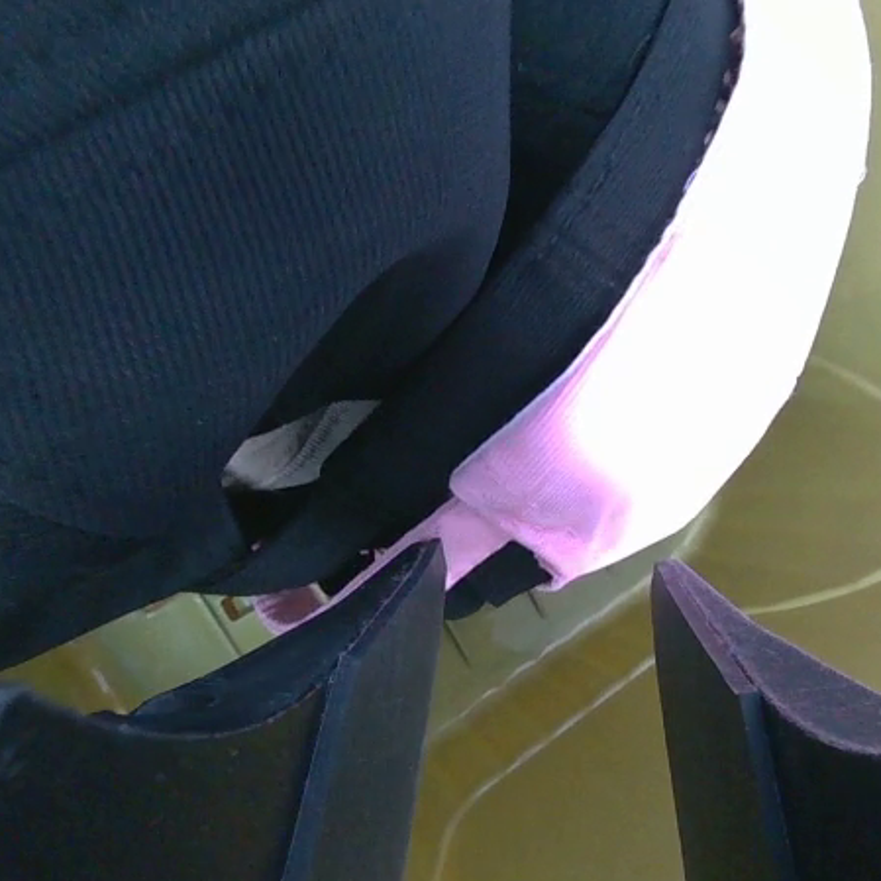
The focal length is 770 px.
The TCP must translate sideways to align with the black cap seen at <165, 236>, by 33 mm to the left.
